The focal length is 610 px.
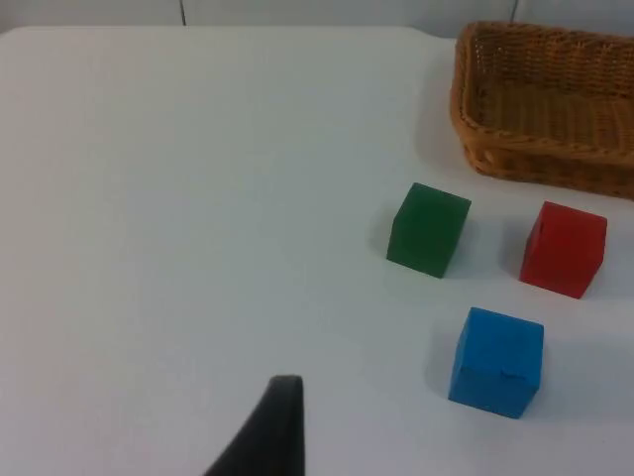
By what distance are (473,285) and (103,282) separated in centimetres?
29.6

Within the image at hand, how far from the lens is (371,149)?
0.60m

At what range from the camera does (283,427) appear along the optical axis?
0.09 metres

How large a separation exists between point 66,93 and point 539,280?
1.641ft

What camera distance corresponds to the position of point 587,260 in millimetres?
457

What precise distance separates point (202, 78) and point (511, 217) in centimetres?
35.9

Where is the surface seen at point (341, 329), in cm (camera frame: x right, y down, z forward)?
(1.5, 6.1, 46.3)

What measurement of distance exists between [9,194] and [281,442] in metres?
0.53

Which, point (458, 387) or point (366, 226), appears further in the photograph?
point (366, 226)

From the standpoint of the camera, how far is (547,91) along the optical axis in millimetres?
650

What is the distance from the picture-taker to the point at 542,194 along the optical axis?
1.856 ft

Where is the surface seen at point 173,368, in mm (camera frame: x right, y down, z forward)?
(-106, 85, 437)

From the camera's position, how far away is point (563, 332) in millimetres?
468

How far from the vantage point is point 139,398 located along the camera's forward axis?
0.42m

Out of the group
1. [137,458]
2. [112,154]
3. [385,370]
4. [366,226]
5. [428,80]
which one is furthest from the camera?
[428,80]

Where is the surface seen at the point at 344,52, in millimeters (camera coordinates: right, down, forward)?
(27, -229, 710)

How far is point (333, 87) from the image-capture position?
664 mm

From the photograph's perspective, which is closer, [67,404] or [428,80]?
[67,404]

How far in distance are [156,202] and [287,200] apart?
117 mm

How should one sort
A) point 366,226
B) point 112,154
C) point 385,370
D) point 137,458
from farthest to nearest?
point 112,154
point 366,226
point 385,370
point 137,458

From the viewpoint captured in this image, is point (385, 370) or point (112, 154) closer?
point (385, 370)

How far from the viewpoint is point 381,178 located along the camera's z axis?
1.882 ft

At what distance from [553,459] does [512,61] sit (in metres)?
0.42
